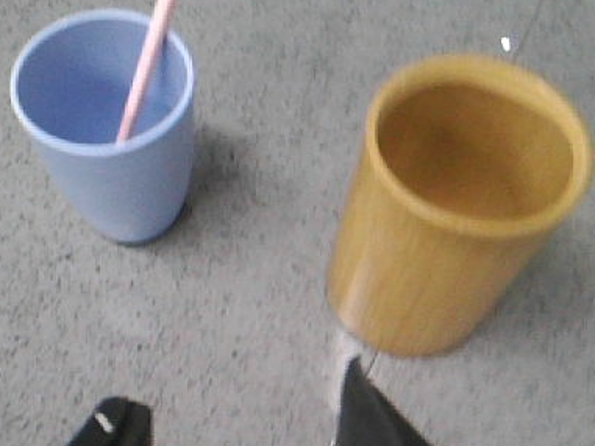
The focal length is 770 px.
Question: Work out whether the surface at (256, 39) or the surface at (513, 300) is the more distant one.
(A) the surface at (513, 300)
(B) the surface at (256, 39)
Answer: (B)

Question: Is the surface at (127, 254) nearer than 280 mm to the camera or not?
(A) Yes
(B) No
Answer: (B)

Question: What's the depth to the surface at (591, 315)?
(A) 404 mm
(B) 212 mm
Answer: (A)

